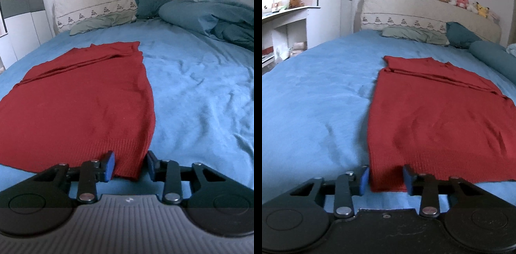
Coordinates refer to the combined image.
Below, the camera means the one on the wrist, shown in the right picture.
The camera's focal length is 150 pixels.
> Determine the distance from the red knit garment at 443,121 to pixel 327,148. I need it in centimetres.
Around 19.3 centimetres.
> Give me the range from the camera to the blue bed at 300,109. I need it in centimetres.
Around 23.0 centimetres.
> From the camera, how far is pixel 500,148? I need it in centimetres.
Around 20.7 centimetres.
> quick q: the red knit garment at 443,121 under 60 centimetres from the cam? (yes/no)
Yes.
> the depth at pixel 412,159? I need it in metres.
Around 0.174 metres.
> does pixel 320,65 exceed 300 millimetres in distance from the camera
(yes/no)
Yes.
